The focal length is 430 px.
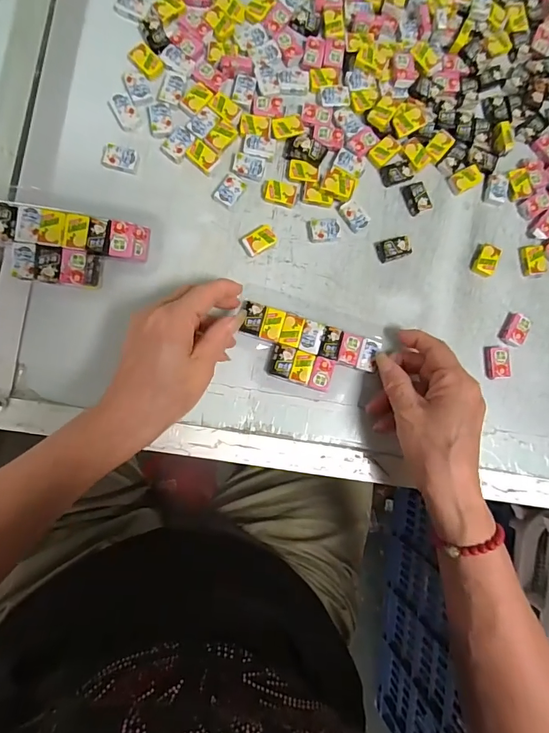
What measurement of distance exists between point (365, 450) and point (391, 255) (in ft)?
0.542

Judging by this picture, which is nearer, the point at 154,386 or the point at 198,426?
the point at 154,386

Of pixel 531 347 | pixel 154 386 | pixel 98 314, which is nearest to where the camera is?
pixel 154 386

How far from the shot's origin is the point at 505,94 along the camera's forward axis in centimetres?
38.4

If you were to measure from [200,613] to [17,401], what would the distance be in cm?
21.9

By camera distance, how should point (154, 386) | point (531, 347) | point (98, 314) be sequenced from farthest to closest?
point (531, 347), point (98, 314), point (154, 386)

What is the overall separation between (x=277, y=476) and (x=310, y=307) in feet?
0.696

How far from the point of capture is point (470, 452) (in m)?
0.287

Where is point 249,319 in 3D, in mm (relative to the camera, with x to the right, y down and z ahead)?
(-20, -38, 341)

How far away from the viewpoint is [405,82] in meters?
0.368

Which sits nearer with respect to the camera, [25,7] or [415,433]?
[415,433]

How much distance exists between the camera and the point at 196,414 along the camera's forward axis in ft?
1.125

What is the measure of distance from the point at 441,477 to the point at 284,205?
0.804ft

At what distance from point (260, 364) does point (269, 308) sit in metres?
0.045

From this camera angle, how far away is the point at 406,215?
0.370m

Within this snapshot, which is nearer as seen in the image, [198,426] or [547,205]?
[198,426]

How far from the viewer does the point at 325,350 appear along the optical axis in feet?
1.131

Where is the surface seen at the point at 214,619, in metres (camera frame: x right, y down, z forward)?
(-0.047, 0.198, 0.334)

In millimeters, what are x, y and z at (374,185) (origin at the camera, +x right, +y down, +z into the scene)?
(88, -158, 372)

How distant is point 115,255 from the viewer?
31.8 centimetres

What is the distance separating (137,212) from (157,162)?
4.6cm

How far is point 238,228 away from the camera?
1.161ft

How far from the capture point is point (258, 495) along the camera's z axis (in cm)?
47.1
